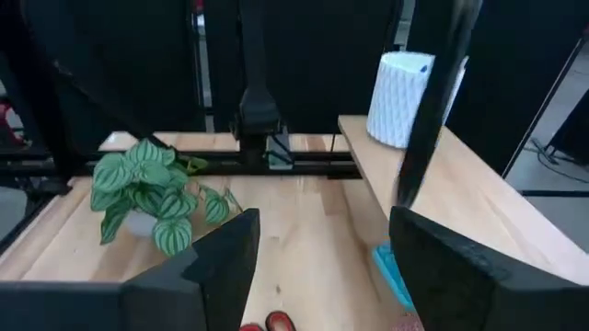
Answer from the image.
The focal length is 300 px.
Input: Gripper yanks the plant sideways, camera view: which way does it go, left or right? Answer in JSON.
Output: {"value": "right"}
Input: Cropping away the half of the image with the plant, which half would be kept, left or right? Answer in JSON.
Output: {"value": "right"}
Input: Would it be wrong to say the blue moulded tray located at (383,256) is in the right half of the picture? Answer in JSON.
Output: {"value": "no"}
